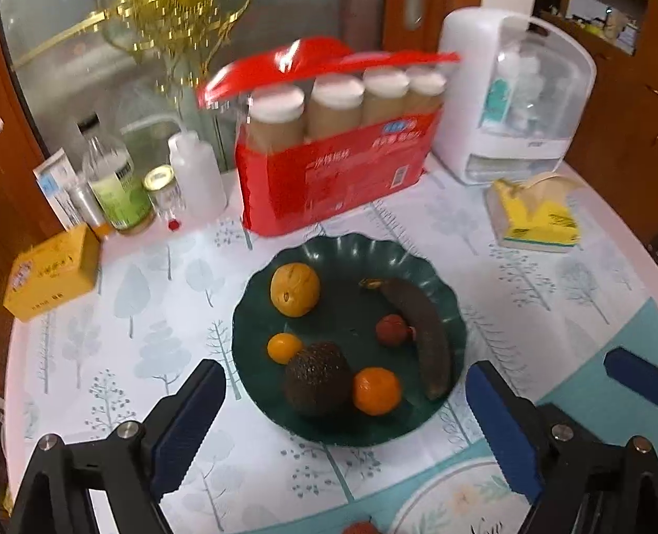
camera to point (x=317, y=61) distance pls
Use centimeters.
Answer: It's 27.5cm away.
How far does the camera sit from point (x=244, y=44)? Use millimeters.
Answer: 387mm from the camera.
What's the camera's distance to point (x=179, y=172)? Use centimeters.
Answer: I'd estimate 37.6cm.
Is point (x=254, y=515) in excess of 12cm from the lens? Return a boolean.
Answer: true
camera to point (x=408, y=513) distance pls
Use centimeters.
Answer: I'd say 22.2cm.
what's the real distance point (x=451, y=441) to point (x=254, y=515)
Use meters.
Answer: It's about 0.200m.
